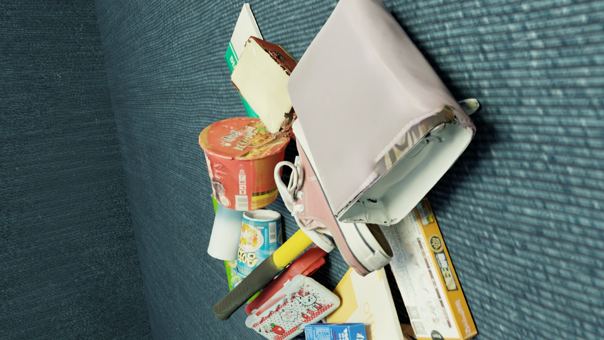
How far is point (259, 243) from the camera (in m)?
0.749
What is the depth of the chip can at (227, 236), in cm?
90.5
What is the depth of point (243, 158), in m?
0.638
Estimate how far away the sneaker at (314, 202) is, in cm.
51.8
